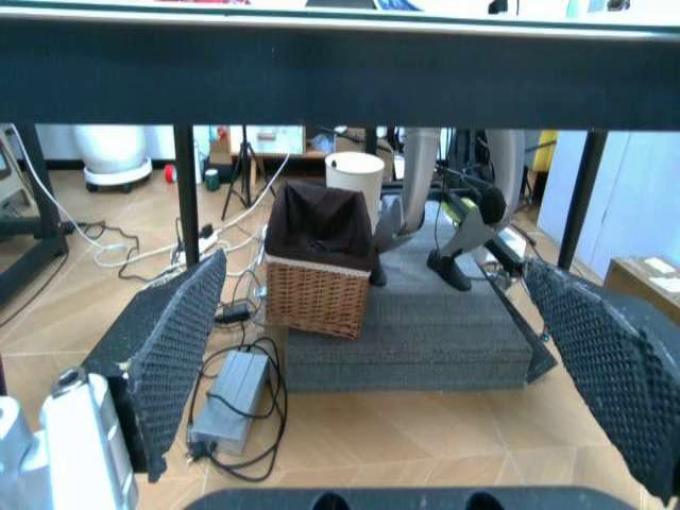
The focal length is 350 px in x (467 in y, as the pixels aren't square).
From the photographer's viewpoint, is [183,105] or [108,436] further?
[183,105]

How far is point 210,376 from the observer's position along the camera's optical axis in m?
1.098

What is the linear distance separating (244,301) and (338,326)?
0.509 meters

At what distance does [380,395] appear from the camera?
1.071 metres

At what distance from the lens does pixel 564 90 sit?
21.0 centimetres

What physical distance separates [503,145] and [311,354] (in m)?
0.739

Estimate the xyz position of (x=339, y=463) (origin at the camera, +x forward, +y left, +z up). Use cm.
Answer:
(89.9, -0.4, -41.2)

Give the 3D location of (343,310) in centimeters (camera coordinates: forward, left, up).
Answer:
(104.4, -1.8, -12.7)

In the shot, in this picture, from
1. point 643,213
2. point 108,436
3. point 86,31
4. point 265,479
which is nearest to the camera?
point 108,436

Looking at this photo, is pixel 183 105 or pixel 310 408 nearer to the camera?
pixel 183 105

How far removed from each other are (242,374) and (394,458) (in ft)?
1.572

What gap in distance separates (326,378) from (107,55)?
952 mm

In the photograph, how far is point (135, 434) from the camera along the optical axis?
0.234 ft

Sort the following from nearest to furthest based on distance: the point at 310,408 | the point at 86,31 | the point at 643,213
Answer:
the point at 86,31
the point at 310,408
the point at 643,213

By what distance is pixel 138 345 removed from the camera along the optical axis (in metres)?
0.074

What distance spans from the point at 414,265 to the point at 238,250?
86.1cm

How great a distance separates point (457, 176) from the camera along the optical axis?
6.856ft

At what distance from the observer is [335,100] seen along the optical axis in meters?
0.204

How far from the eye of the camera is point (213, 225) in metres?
1.906

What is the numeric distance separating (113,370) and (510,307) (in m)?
1.406

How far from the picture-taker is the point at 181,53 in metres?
0.184

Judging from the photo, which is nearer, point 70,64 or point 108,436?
point 108,436

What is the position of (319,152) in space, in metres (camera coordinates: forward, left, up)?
(2.321, 0.126, 0.516)
